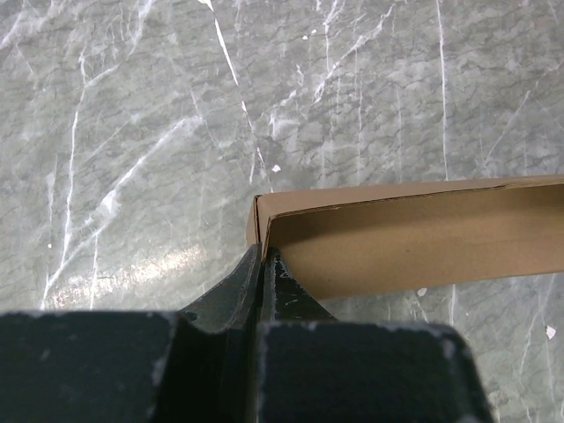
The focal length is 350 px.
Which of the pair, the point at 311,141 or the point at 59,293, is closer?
the point at 59,293

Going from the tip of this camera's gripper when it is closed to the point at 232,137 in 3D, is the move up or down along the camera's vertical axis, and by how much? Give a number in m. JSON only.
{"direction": "up", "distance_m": 0.076}

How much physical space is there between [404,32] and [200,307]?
0.319m

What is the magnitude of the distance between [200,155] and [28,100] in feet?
0.429

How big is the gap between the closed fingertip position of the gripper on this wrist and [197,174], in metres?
0.126

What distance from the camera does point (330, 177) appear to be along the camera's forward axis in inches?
10.47

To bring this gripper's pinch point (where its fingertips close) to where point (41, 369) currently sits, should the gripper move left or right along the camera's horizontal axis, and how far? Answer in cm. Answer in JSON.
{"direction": "left", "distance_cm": 1.6}

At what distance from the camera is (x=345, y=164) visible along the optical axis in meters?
0.270

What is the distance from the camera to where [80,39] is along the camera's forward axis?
0.265 metres

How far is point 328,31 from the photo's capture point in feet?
0.971

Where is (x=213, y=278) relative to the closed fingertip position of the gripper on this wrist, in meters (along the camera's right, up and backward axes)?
(-0.040, -0.027, -0.089)

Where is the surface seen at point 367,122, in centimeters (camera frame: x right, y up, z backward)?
(7.1, 7.5, -28.1)

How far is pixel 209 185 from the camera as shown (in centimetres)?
25.2

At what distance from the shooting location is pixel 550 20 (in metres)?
0.332

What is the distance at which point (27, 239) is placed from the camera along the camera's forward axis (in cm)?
22.8

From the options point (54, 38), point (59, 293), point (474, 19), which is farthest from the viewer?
point (474, 19)

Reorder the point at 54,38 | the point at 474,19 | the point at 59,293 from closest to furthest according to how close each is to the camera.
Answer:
the point at 59,293, the point at 54,38, the point at 474,19

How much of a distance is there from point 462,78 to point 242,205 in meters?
0.226

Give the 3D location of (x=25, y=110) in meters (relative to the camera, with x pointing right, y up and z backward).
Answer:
(-0.185, 0.075, -0.247)

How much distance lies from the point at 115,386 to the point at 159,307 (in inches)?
8.51

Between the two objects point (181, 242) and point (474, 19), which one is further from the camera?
point (474, 19)

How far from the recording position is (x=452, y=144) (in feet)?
0.941

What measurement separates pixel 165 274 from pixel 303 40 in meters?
0.220

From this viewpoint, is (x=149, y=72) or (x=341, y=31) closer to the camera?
(x=149, y=72)

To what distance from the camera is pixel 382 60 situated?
297mm

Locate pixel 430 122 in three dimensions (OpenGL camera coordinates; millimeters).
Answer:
(126, 77, -289)

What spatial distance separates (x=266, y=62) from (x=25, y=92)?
0.181 metres
